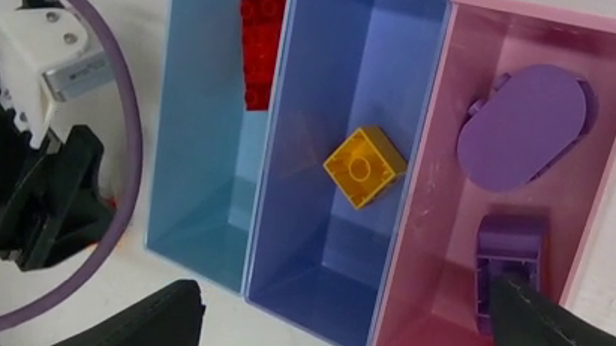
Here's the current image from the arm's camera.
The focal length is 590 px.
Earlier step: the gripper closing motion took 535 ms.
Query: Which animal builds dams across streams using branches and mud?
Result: The beaver
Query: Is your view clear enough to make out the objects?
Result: Yes, the image is a little soft, but the objects are well enough lit to make out.
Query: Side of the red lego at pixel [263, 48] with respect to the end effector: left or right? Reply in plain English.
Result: I'd say left.
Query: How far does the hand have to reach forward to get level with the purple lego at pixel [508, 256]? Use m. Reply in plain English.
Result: About 0.082 meters, forward only.
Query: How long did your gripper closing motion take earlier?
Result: My gripper closing motion took 535 ms.
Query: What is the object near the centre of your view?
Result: A yellow-orange toy brick
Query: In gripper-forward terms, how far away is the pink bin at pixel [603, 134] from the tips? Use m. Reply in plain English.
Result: About 0.120 meters along the axis.
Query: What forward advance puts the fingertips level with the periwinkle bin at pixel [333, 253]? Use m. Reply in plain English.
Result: Something like 0.128 meters.
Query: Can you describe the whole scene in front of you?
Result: I'm looking down at three open compartments side by side, coloured teal, blue and pink, on a pale surface. They hold toy building pieces: red in the teal one, a yellow-orange block in the blue one and purple pieces in the pink one. Some white and black equipment with a loose cable is at the left, and dark gripper fingers show at the bottom corners.
